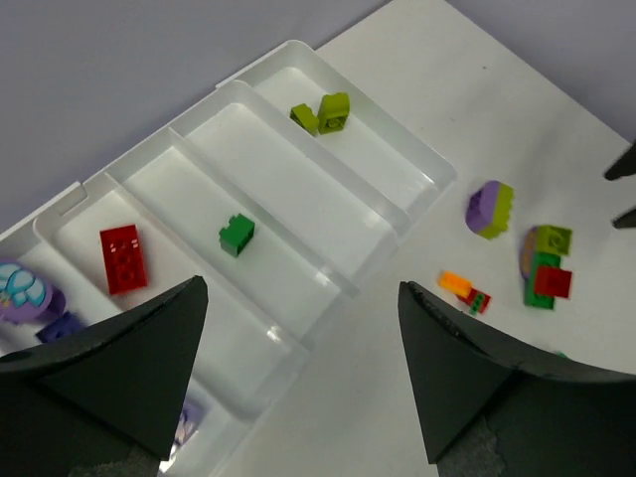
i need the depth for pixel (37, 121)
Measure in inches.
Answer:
11.7 in
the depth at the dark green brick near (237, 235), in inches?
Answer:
14.8 in
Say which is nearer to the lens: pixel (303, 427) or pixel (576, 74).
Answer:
pixel (303, 427)
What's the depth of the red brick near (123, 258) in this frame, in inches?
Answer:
14.1 in
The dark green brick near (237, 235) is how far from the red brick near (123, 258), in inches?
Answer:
4.2 in
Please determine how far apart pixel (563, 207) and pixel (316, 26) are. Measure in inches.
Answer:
16.3 in
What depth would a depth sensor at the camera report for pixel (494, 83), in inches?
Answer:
23.3 in
